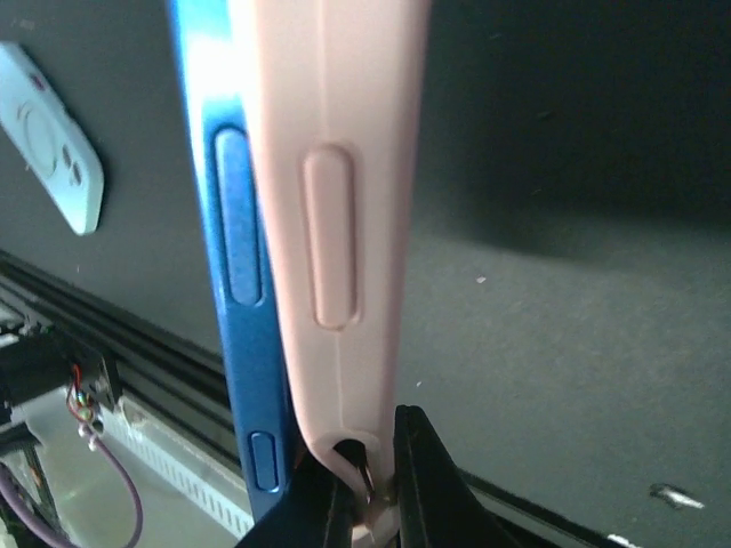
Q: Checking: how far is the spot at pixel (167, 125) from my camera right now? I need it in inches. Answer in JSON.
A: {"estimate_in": 10.2}
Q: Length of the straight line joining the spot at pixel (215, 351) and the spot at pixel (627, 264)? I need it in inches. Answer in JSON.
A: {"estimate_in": 9.8}
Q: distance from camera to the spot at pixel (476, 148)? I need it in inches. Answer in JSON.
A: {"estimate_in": 6.1}
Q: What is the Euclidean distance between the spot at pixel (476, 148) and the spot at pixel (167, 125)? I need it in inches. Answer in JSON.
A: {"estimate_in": 7.5}
